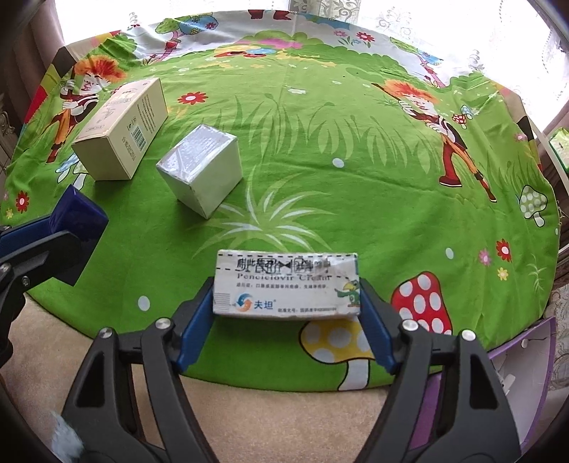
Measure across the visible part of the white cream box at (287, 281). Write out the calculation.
True size ≈ 3.2 cm
Opposite edges: (286, 320), (288, 253)
Apparent size = sqrt((288 - 286)^2 + (320 - 253)^2) = 67 px
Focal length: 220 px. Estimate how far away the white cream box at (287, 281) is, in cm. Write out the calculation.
Distance = focal length * true size / apparent size = 220 * 3.2 / 67 = 10.5 cm
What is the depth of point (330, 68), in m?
0.287
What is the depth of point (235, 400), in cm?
8.9
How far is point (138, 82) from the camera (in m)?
0.147
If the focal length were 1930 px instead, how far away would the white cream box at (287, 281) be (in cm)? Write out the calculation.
Distance = focal length * true size / apparent size = 1930 * 3.2 / 67 = 92.2 cm
